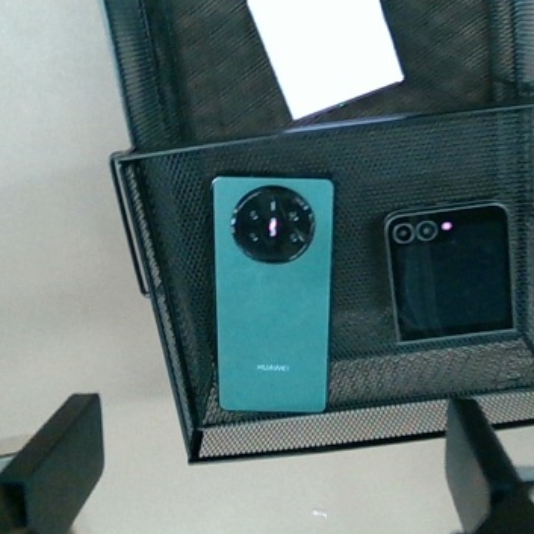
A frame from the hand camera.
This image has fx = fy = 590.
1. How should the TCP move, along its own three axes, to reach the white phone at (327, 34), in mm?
It's 18 mm right, 137 mm up and 210 mm forward.
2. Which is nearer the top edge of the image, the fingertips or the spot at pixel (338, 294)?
The spot at pixel (338, 294) is closer to the top edge than the fingertips.
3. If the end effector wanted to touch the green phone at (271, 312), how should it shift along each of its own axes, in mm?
The TCP reaches the green phone at (271, 312) after a tool-frame translation of 16 mm left, 30 mm down and 187 mm forward.
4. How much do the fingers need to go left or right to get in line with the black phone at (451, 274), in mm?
Probably 92 mm right.
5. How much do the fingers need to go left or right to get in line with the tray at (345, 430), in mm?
Probably 30 mm right.
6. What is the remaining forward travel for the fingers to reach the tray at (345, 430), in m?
It's 0.193 m.
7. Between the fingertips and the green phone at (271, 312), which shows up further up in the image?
The green phone at (271, 312) is further up in the image.
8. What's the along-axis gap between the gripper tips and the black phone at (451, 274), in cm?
About 18.3 cm.
